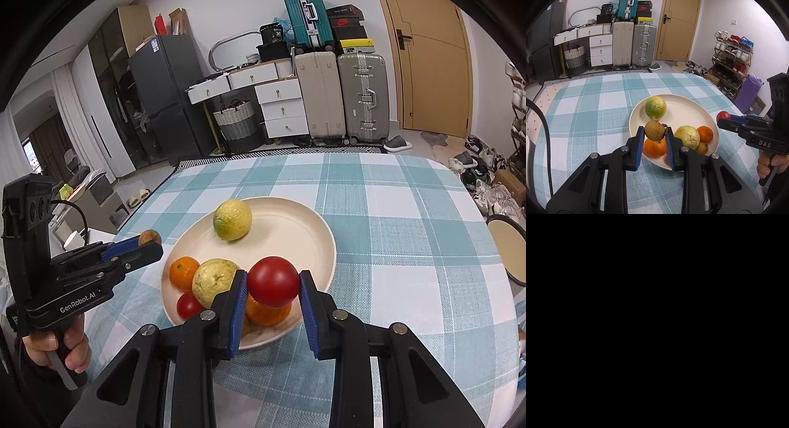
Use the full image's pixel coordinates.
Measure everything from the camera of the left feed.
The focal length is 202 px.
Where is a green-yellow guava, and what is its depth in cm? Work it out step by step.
Pixel: (232, 220)
Opposite edges: (214, 230), (251, 210)
Size in pixels = √((251 − 214)² + (230 − 210)²) = 42 px
True size ≈ 5.2 cm
Distance = focal length × true size ÷ size in pixels = 202 × 5.2 ÷ 42 = 25.0 cm
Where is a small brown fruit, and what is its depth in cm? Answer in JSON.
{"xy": [149, 237], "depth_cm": 17.4}
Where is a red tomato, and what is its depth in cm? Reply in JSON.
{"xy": [273, 282], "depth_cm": 10.9}
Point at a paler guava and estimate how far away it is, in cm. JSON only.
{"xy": [213, 279], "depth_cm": 16.5}
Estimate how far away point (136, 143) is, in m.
2.079
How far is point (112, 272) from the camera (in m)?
0.115
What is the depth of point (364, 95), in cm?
112.6
